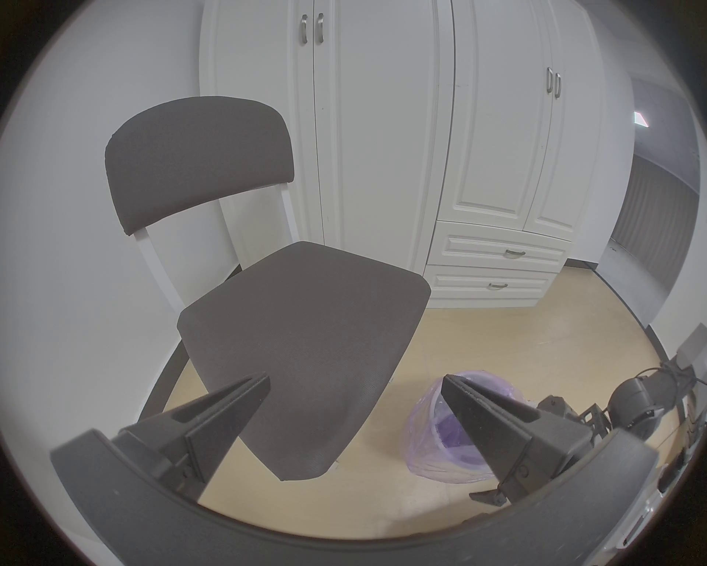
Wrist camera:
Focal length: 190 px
Would you say the spot at column 298, row 166 sits under 9 inches away from the camera?
no
Would you say the spot at column 344, row 211 sits under 10 inches away from the camera?
no
Would you say the spot at column 435, row 307 sits under 10 inches away from the camera?
no
Would you say the spot at column 340, row 246 sits under 60 inches away from the camera?
yes
Would you say the spot at column 192, row 270 sits under 49 inches away from the camera?
yes
Would you say the spot at column 490, row 296 sits under 20 inches away from the camera?
no
I'm wondering how far the spot at column 192, row 270 is from the spot at column 435, row 307.
About 45.6 inches apart.
